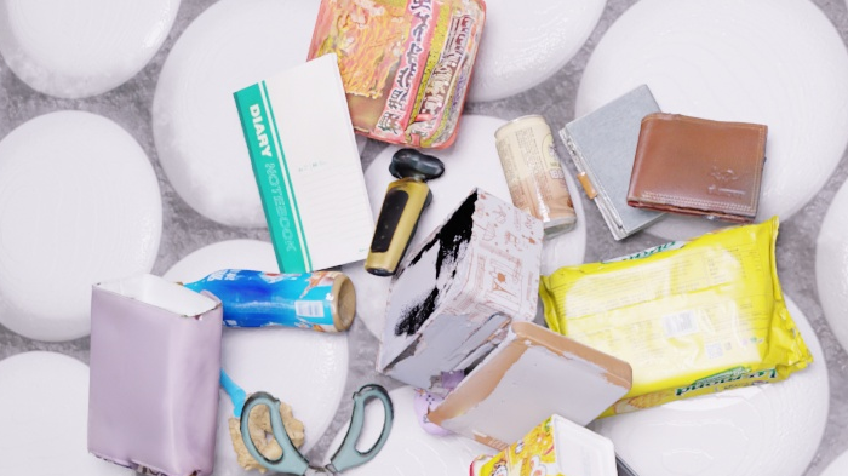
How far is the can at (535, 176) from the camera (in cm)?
112.8
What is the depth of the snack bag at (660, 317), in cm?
108.0
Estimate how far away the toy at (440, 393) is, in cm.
115.7
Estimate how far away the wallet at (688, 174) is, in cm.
105.9
